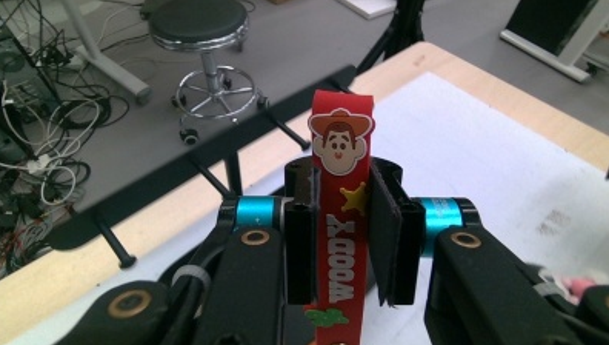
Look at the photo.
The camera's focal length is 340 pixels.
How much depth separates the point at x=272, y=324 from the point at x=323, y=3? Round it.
2.02 m
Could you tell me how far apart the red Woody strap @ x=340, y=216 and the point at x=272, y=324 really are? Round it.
0.05 m
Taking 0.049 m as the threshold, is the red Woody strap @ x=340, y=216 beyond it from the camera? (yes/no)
Yes
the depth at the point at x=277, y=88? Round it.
1.56 m
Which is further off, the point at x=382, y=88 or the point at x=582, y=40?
The point at x=582, y=40
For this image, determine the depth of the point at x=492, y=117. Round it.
0.54 m
